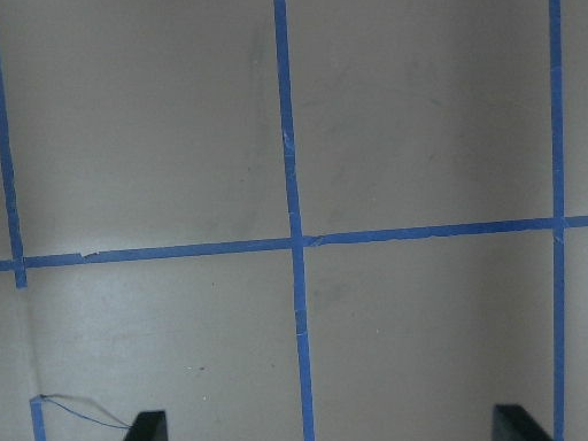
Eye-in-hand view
Query: What is the distance between the camera and pixel (365, 14) (mm)?
Result: 460
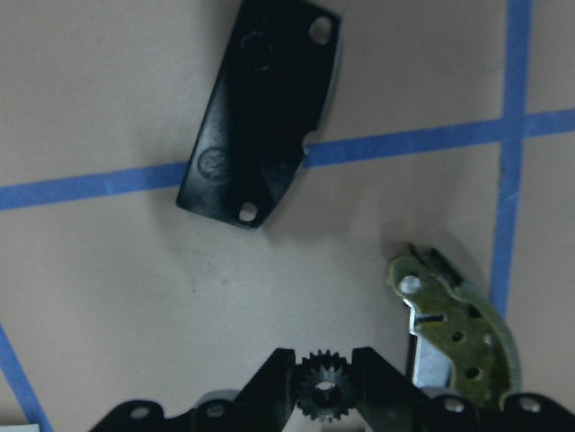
Query: What is the distance between the camera and pixel (388, 341) (mm)?
Result: 215
